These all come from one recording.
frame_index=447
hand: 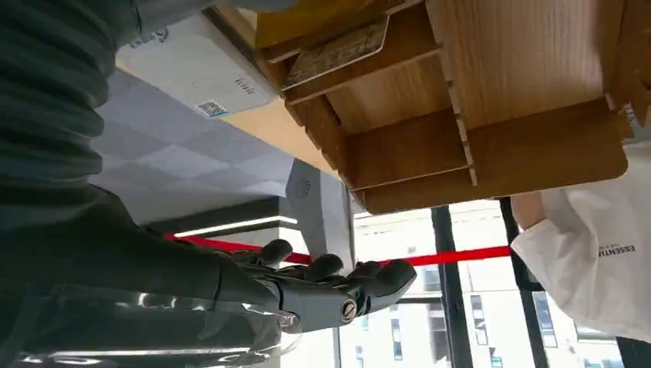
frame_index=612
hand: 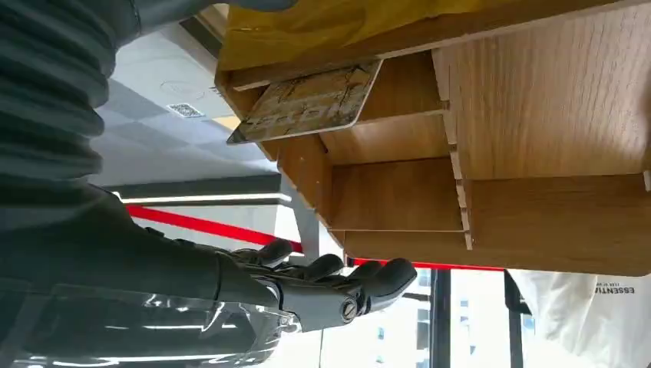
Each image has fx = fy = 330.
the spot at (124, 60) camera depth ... 0.217 m
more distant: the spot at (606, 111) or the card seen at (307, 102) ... The spot at (606, 111)
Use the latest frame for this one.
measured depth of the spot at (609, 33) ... 0.141 m
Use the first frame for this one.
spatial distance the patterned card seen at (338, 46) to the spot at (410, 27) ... 0.051 m
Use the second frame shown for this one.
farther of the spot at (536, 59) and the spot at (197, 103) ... The spot at (197, 103)
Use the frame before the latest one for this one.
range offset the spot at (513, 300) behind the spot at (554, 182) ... 2.884 m
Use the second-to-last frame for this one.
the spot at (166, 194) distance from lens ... 3.319 m
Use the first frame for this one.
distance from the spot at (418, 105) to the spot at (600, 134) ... 0.128 m
